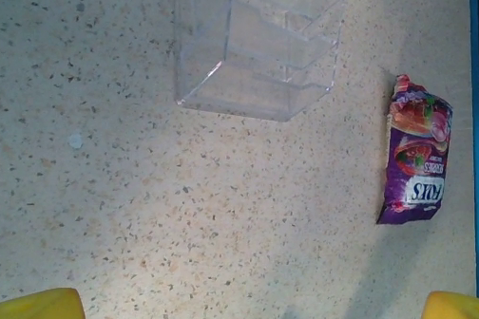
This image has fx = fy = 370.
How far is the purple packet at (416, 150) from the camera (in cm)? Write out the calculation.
Actual size: about 15.8 cm
Endpoints: (409, 221), (423, 86)
Size in the image = sqrt((423 - 409)^2 + (221 - 86)^2) = 136 px
Distance = focal length * actual size / size in the image = 370 * 15.8 / 136 = 43.0 cm
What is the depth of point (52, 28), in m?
0.186
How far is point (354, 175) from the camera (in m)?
0.371
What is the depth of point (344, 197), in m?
0.359
